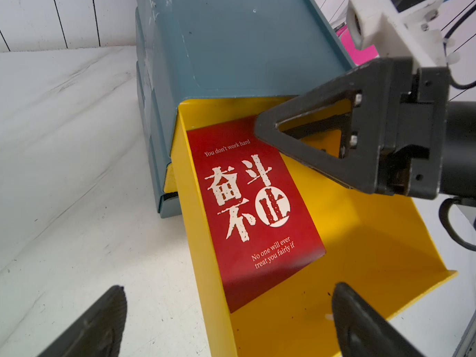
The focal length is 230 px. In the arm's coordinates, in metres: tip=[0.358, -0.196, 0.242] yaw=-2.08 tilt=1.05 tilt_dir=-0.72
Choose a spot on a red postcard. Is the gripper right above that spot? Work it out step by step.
Red postcard: at (266, 240)
Spot straight below the gripper: (158, 305)
Offset right in the image ~ 0.063 m
Offset up in the image ~ 0.041 m
Image right, in the arm's axes = (cos(yaw), sin(yaw)) = (cos(-2.08), sin(-2.08)) = (-0.487, -0.873)
Image up, in the arm's axes = (-sin(yaw), cos(yaw)) = (0.873, -0.487)
Move = offset right * image right + offset up * image up = 0.063 * (-0.487, -0.873) + 0.041 * (0.873, -0.487) = (0.005, -0.075) m
Goal = tip + move = (0.358, -0.196) + (0.005, -0.075) = (0.363, -0.271) m
Distance to move = sqrt(0.005**2 + (-0.075)**2) = 0.075 m
Lined up (within 0.02 m)? 0.075 >= 0.02, so no
